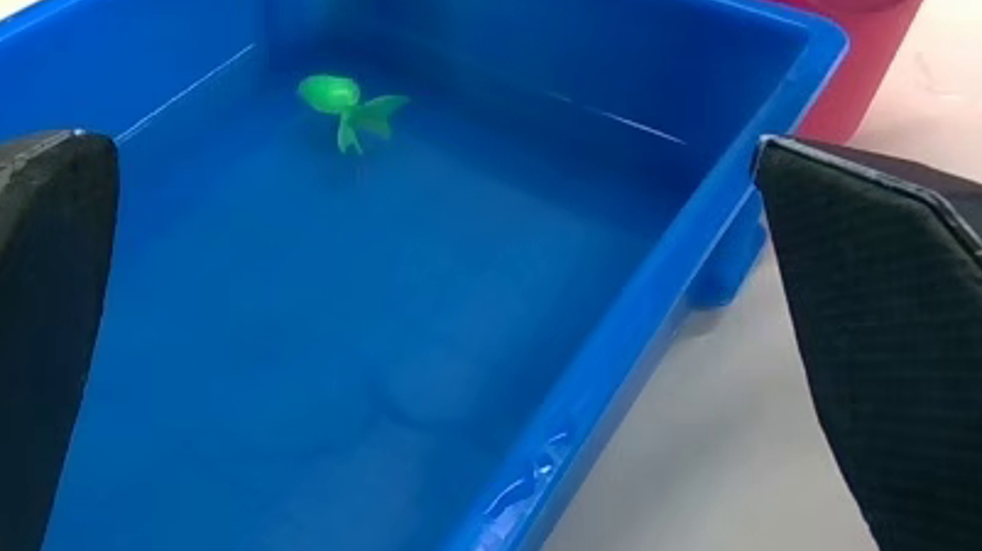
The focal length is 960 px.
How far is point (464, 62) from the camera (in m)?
0.328
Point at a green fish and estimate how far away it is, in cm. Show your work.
Pixel: (329, 96)
Edges: (302, 100), (390, 129)
Apparent span = sqrt((390 - 302)^2 + (129 - 100)^2) = 93 px
True span: about 3.4 cm
Distance from the camera = focal length * true span / apparent span = 960 * 3.4 / 93 = 35.1 cm
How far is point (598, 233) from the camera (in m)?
0.285
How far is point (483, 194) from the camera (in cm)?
30.0
